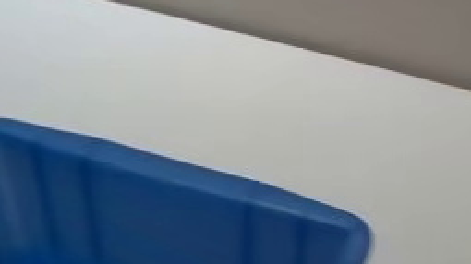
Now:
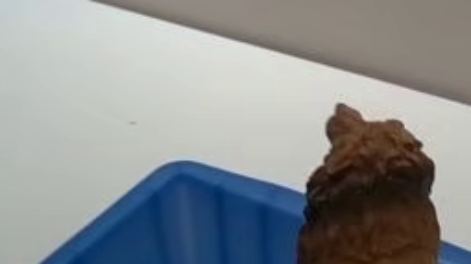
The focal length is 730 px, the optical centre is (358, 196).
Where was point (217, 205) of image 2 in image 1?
[35, 163]
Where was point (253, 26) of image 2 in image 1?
out of view
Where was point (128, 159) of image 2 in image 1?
out of view
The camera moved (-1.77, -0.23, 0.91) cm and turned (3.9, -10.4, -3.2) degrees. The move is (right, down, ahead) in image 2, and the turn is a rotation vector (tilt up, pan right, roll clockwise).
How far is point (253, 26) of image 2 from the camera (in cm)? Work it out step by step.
Match in image 1: out of view, so can't triangulate
Depth ≈ 57.5 cm
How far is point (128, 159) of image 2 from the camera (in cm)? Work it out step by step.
Match in image 1: out of view, so can't triangulate
Depth ≈ 44.6 cm
